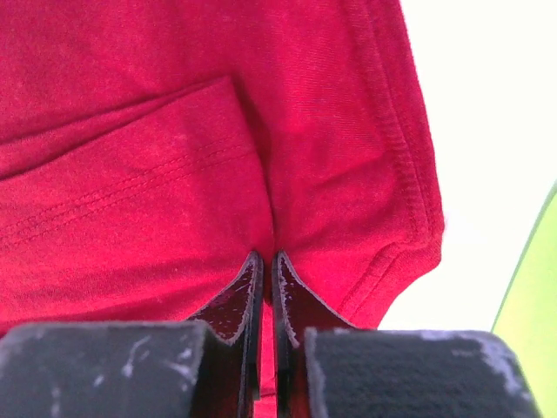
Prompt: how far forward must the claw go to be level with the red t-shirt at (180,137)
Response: Around 1.6 cm.

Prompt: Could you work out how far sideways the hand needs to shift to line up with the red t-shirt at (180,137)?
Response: 3.0 cm left.

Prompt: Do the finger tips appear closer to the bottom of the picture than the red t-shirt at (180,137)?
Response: Yes.

